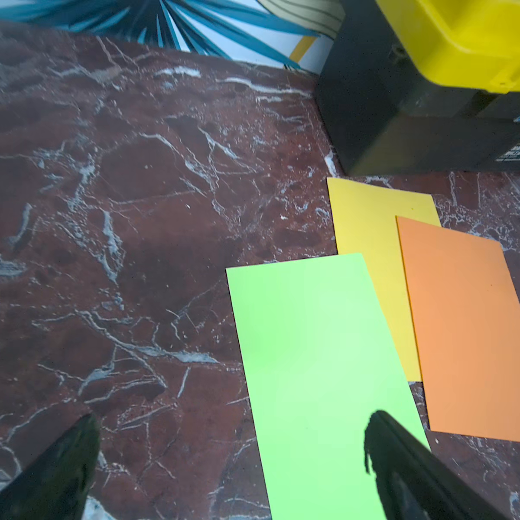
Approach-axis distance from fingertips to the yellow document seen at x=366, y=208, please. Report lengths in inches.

10.4 in along the approach axis.

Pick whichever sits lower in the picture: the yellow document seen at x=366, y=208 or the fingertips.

The fingertips are lower in the picture.

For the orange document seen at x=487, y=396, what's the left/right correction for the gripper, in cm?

24.4 cm right, more or less.

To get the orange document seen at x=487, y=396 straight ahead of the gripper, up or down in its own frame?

The gripper should go down.

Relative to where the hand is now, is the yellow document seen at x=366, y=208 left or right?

Right, that's it.

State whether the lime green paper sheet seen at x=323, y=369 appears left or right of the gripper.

Confirmed: right.

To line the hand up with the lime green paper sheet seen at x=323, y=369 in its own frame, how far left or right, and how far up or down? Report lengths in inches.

You'd move 3.1 in right and 4.3 in down.

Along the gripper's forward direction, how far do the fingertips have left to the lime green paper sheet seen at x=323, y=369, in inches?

4.9 in ahead.

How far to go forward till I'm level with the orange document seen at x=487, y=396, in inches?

5.1 in or so.

